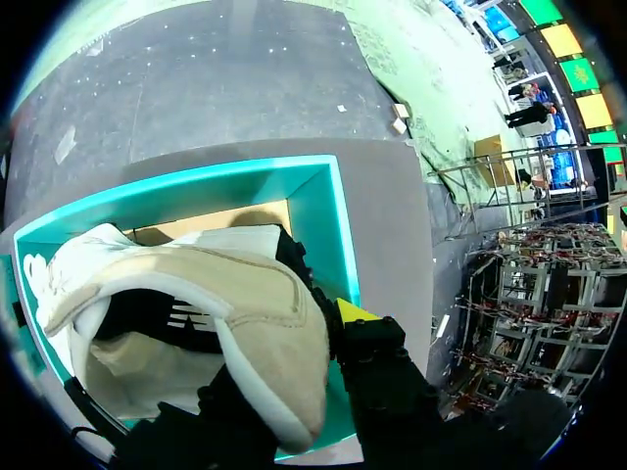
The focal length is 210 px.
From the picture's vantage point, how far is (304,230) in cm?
22.0

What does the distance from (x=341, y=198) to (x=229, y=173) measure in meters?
0.078

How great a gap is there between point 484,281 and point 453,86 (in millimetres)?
2599

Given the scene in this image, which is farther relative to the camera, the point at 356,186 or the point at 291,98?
the point at 291,98

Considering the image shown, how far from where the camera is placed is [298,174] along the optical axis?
15.7cm

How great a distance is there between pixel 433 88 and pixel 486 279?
236.7 cm

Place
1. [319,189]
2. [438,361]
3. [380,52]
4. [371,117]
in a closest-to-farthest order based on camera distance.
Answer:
[319,189], [371,117], [380,52], [438,361]

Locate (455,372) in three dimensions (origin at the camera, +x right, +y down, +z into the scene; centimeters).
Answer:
(179.9, 193.4, 174.7)

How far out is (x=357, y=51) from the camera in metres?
1.335

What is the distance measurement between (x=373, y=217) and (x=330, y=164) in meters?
0.203

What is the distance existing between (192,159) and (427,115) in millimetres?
2020

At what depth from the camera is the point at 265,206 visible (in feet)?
0.839

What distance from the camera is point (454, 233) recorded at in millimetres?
1626

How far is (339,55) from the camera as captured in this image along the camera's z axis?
1.259 m

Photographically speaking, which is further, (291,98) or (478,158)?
(478,158)

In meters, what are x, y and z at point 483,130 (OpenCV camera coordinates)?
(2.472, -1.413, 2.119)

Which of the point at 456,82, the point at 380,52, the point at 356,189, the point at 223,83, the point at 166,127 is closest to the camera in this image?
the point at 356,189

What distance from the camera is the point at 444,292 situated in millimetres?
1558

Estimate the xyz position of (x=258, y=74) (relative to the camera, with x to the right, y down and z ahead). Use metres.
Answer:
(-0.377, -0.951, 1.023)

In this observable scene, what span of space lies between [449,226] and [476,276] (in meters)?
0.871

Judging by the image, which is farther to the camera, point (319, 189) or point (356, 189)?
point (356, 189)

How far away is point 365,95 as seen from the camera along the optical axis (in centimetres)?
131.0

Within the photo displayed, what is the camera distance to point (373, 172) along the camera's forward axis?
330 millimetres
